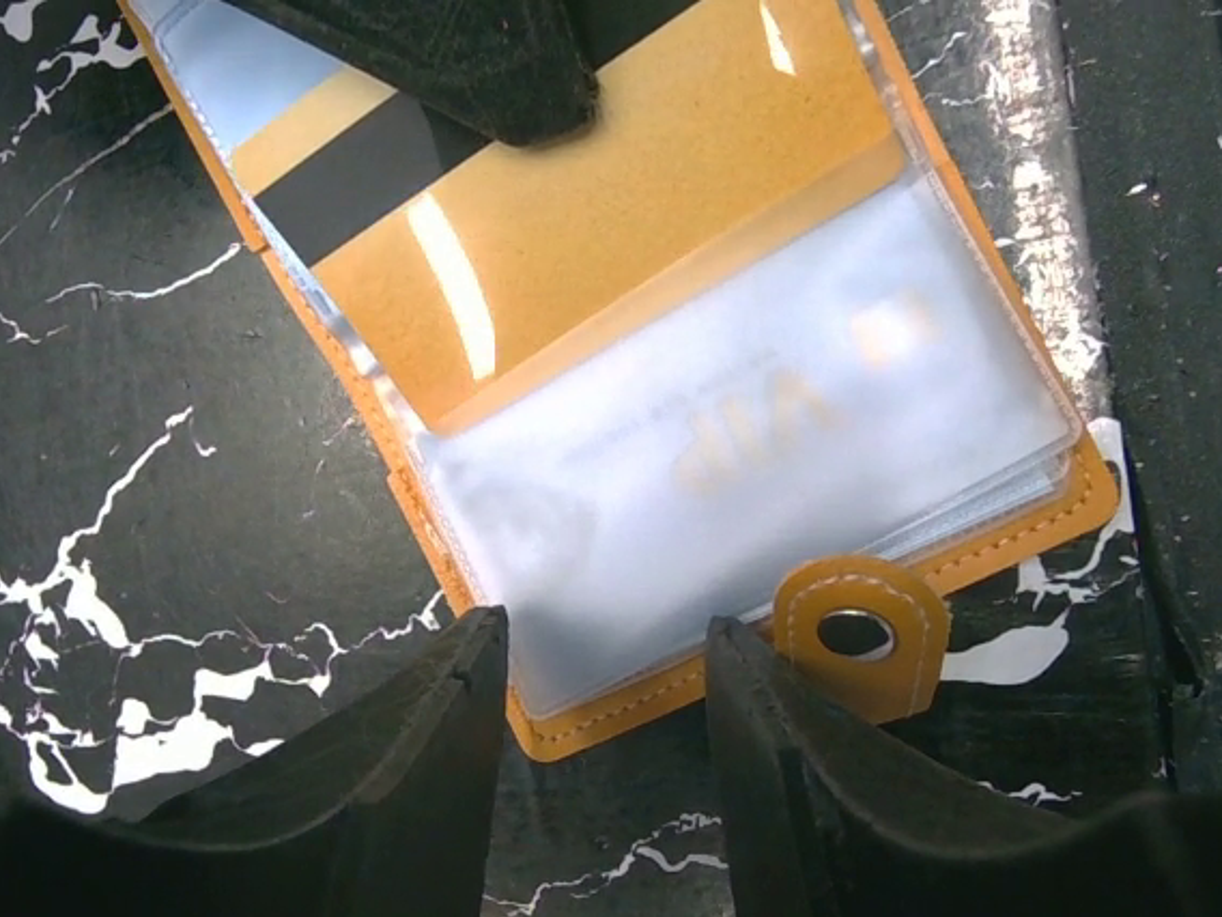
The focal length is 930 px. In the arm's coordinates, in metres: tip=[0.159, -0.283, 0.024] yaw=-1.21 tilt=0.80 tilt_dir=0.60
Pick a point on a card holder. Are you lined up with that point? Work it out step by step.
Card holder: at (674, 332)
Where the gripper would land if lowered vertically: (604, 632)
Offset right in the image ~ 0.012 m
Offset up in the image ~ 0.047 m
Image right, in the arm's axes = (cos(yaw), sin(yaw)) = (cos(-1.21), sin(-1.21)) = (0.353, -0.936)
Image up, in the arm's axes = (-sin(yaw), cos(yaw)) = (0.936, 0.353)
Move = offset right * image right + offset up * image up = 0.012 * (0.353, -0.936) + 0.047 * (0.936, 0.353) = (0.048, 0.005) m
Target = tip + move = (0.159, -0.283) + (0.048, 0.005) = (0.207, -0.278) m
Distance to move = sqrt(0.048**2 + 0.005**2) = 0.048 m
Lined up (within 0.02 m)? 0.048 >= 0.02, so no
